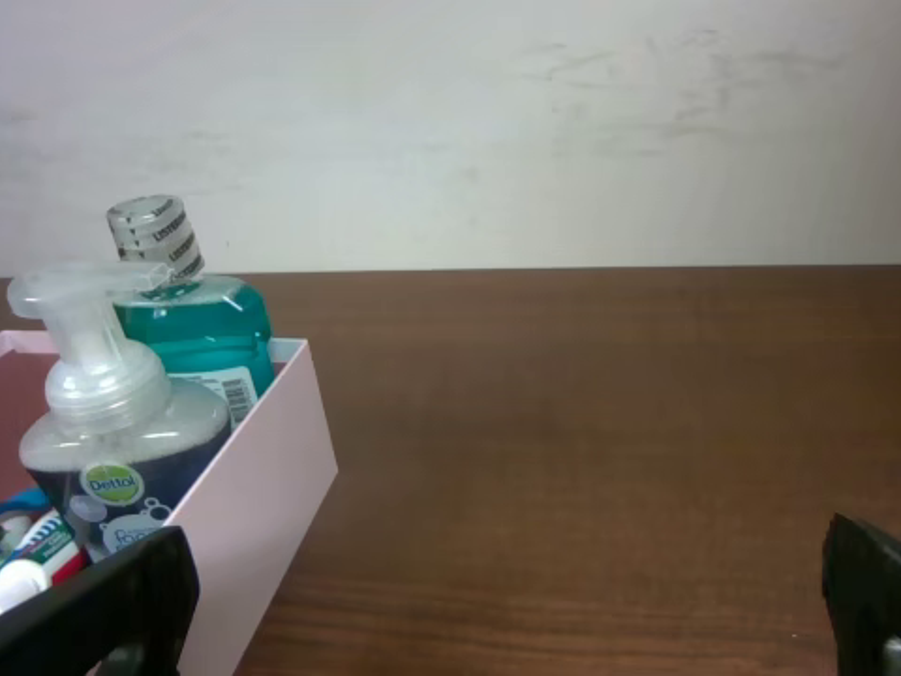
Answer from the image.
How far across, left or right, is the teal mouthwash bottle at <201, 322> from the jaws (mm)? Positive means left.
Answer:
131
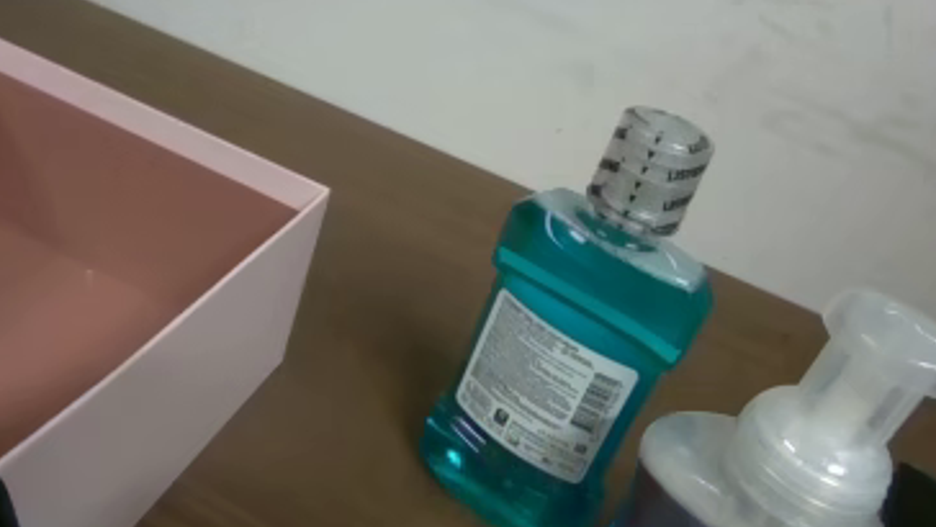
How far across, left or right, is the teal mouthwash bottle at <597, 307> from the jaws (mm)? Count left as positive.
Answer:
-58
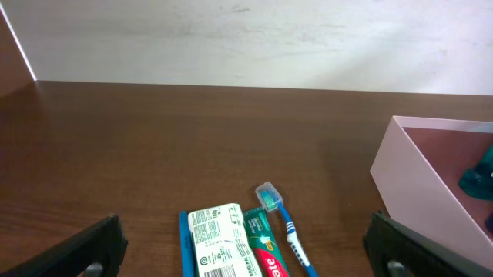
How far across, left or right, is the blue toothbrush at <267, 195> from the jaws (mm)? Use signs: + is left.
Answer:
-25
